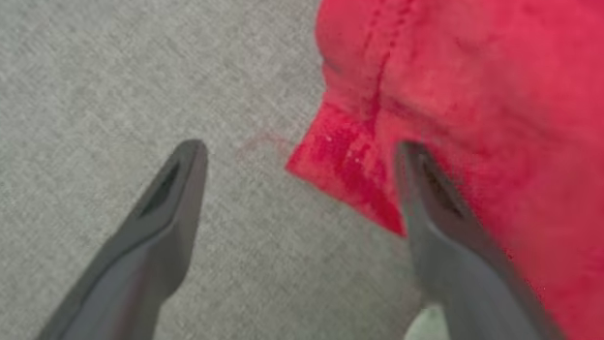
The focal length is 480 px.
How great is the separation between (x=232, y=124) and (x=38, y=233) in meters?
0.07

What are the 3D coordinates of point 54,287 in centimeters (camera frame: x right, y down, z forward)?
(-7.3, 3.5, 14.2)

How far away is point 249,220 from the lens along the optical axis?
0.14 meters

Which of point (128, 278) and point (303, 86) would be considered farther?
point (303, 86)

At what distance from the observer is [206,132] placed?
13.9cm

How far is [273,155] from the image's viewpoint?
5.44 inches

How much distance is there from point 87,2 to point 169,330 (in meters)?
0.10

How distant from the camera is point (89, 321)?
0.07 metres

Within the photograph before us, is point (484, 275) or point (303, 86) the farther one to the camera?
point (303, 86)

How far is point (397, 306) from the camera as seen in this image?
135 mm

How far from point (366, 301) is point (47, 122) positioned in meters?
0.11

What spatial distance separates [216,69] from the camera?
0.14 m

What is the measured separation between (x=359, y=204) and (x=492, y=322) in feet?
0.22

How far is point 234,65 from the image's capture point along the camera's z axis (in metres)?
0.14

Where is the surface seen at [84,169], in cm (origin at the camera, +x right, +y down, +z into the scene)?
(-6.5, -0.1, 14.1)

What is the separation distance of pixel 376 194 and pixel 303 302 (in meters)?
0.04

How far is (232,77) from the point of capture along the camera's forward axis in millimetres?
140

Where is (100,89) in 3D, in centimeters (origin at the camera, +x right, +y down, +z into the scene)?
(-6.2, -2.5, 14.2)

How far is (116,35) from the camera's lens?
142 millimetres

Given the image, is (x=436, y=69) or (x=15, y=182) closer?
(x=436, y=69)

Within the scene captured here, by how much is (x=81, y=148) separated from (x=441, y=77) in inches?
4.25
